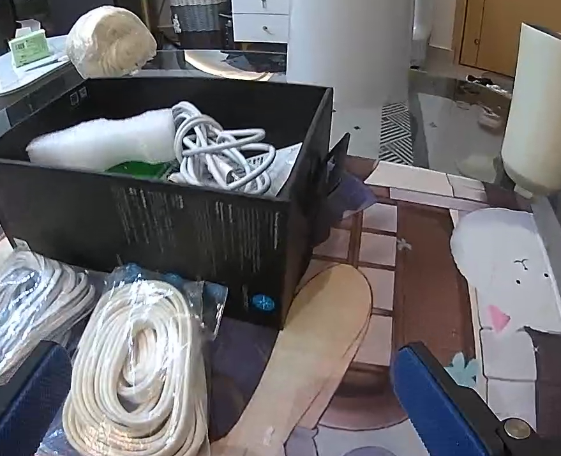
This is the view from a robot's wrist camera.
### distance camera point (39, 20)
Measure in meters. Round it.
The camera is 2.03 m from point (39, 20).

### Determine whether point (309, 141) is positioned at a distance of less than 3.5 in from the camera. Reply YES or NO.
NO

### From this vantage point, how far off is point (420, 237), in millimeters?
About 234 mm.

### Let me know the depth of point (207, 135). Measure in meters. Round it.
Approximately 0.21 m.

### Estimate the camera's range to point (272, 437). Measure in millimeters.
Maybe 140 mm.

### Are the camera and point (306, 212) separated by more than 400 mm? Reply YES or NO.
NO

